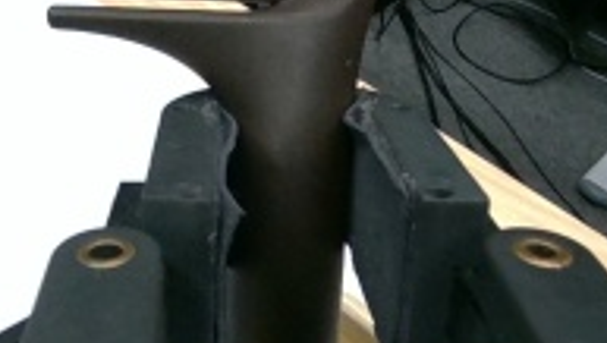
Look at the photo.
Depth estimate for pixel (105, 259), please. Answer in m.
approximately 0.070 m
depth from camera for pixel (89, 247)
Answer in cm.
approximately 7.0 cm
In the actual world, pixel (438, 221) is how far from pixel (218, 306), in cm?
approximately 2.6 cm
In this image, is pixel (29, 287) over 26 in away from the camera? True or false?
false
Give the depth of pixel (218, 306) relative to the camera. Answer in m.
approximately 0.079 m
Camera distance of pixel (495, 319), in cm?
approximately 7.0 cm
